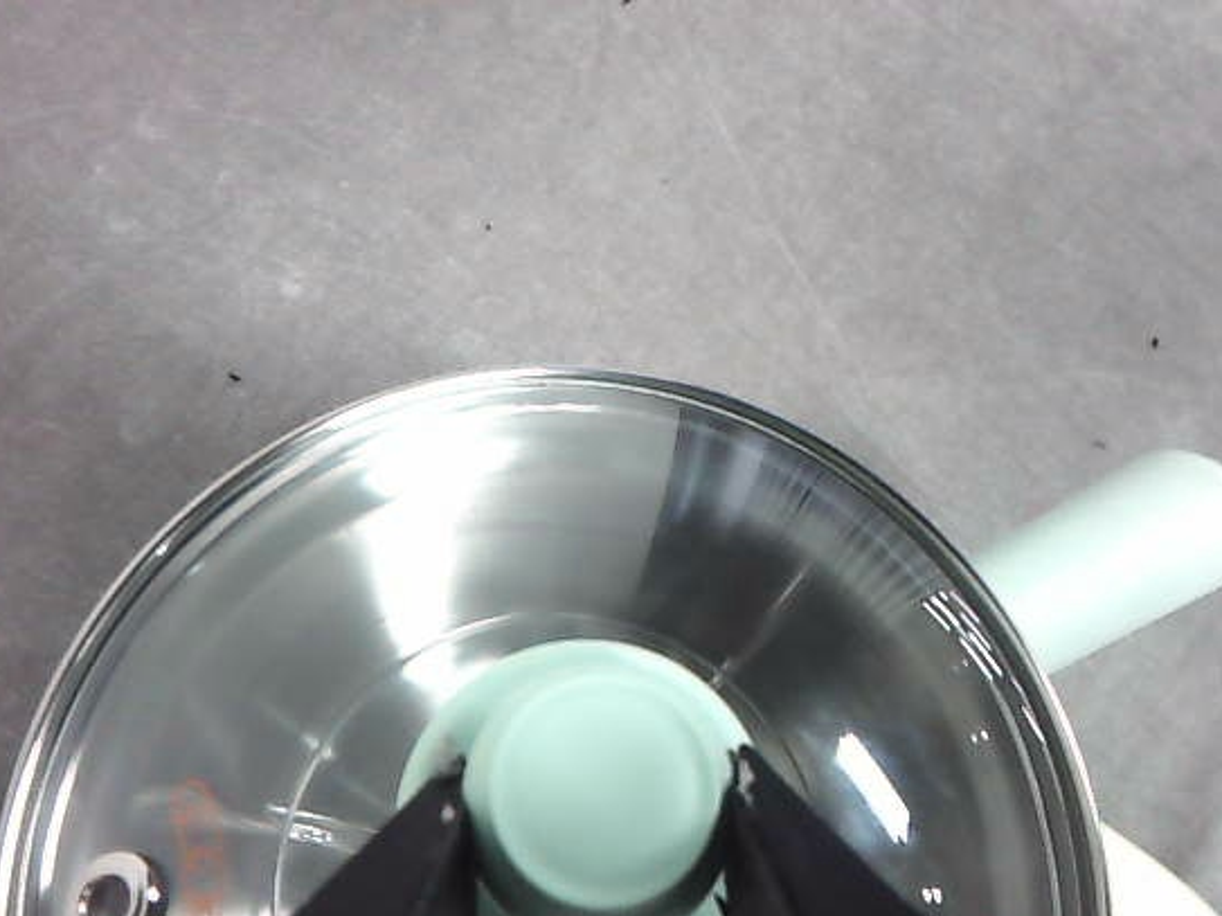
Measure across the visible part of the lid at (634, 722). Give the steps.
True span ≈ 14.9 cm
Opposite edges: (39, 716), (1065, 727)
Apparent span = √((1065 - 39)² + (727 - 716)²) = 1026 px
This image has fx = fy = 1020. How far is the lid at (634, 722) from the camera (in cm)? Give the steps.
Depth = focal length × true span / apparent span = 1020 × 14.9 / 1026 = 14.8 cm
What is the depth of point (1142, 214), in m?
0.402
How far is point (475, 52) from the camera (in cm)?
39.9
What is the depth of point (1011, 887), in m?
0.156
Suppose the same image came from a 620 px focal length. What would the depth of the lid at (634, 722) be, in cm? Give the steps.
Depth = focal length × true span / apparent span = 620 × 14.9 / 1026 = 9.0 cm
